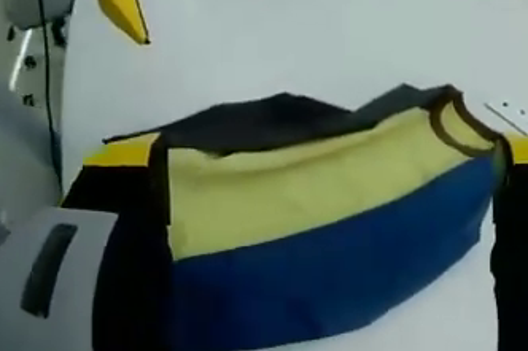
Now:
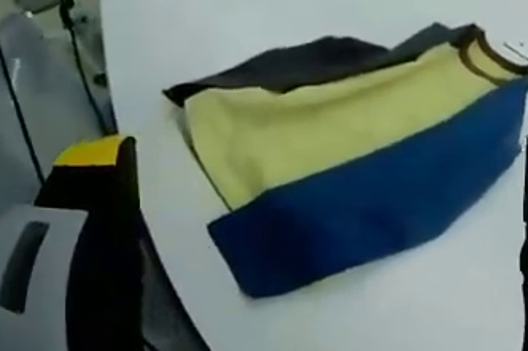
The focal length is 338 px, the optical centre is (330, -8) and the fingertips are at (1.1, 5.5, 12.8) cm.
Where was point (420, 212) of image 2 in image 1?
[352, 297]
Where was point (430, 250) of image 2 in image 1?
[358, 337]
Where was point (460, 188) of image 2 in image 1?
[406, 272]
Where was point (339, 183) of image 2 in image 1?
[268, 260]
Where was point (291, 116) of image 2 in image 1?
[226, 182]
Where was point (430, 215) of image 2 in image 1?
[362, 301]
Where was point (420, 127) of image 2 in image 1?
[370, 204]
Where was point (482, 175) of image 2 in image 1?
[436, 259]
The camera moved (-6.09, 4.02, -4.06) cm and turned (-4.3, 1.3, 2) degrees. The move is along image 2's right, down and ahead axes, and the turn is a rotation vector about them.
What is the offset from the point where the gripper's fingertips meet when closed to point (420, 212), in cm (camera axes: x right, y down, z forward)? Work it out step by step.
Same point in image 1: (352, 297)
Lens distortion: too large to triangulate
Estimated depth ≈ 24.6 cm
Right of the camera ≈ 8.0 cm
Down from the camera ≈ 19.6 cm
From the fingertips = (right, down, depth) − fingertips = (8.0, 19.6, 24.6) − (1.1, 5.5, 12.8) = (6.9, 14.1, 11.8) cm
Is that point where the fingertips would close? no
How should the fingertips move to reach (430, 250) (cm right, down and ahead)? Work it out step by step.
Same point in image 1: (358, 337)
Lens distortion: too large to triangulate
Estimated depth ≈ 22.4 cm
Right of the camera ≈ 8.8 cm
Down from the camera ≈ 22.9 cm
From the fingertips = (right, down, depth) − fingertips = (8.8, 22.9, 22.4) − (1.1, 5.5, 12.8) = (7.7, 17.4, 9.6) cm
Is that point where the fingertips would close? no
